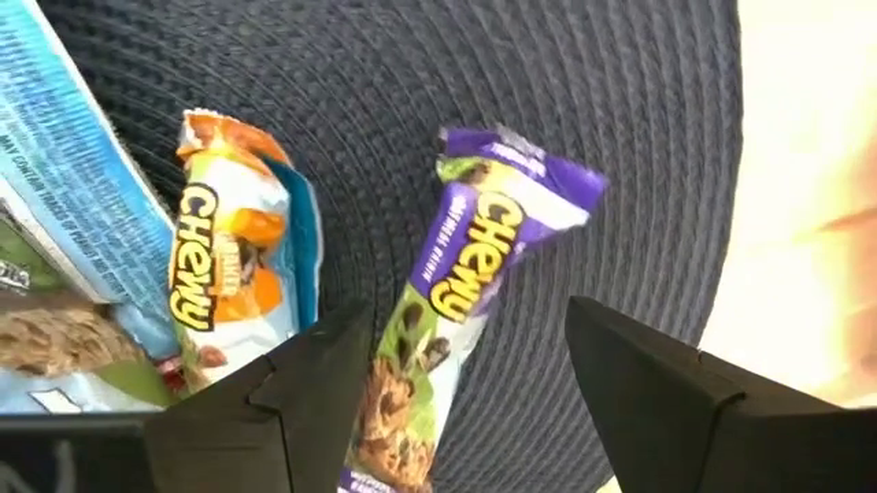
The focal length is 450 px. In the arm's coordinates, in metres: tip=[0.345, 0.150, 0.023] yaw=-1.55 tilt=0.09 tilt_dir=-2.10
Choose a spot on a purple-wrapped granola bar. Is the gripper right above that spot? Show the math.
Purple-wrapped granola bar: pixel (522, 193)
Going straight down, the gripper lands at: (477, 313)
Gap right in the picture ≈ 0.010 m
Gap up in the picture ≈ 0.030 m
Picture right, in the arm's axes = (cos(yaw), sin(yaw)) = (cos(-1.55), sin(-1.55)) = (0.021, -1.000)
Picture up, in the arm's axes = (-sin(yaw), cos(yaw)) = (1.000, 0.021)
Move = gap right × picture right + gap up × picture up = 0.010 × (0.021, -1.000) + 0.030 × (1.000, 0.021) = (0.030, -0.009) m
Goal = tip + move = (0.345, 0.150) + (0.030, -0.009) = (0.375, 0.141) m
Distance to move = √(0.030² + (-0.009)²) = 0.031 m
Lined up (within 0.02 m)? 0.031 ≥ 0.02, so no
